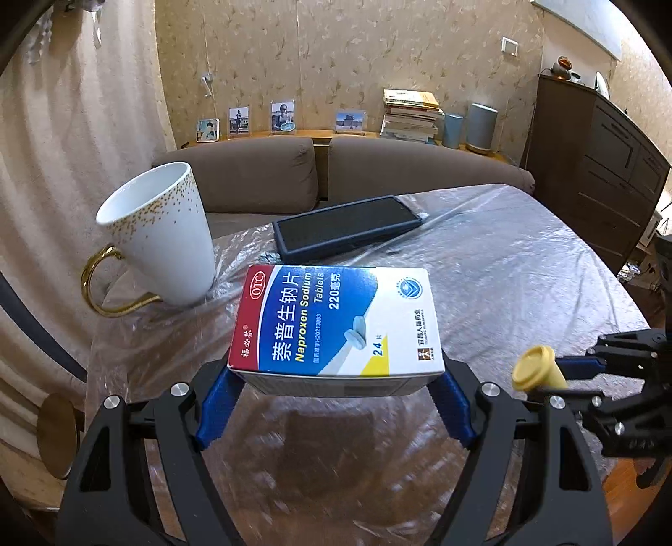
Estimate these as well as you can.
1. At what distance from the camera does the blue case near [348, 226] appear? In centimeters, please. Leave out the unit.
27.1
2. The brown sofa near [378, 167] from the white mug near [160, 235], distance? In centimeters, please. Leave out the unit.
98.4
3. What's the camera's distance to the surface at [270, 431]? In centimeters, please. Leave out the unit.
14.6
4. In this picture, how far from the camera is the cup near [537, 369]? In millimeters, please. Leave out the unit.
119
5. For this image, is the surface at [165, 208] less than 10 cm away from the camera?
no
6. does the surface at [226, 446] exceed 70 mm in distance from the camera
yes
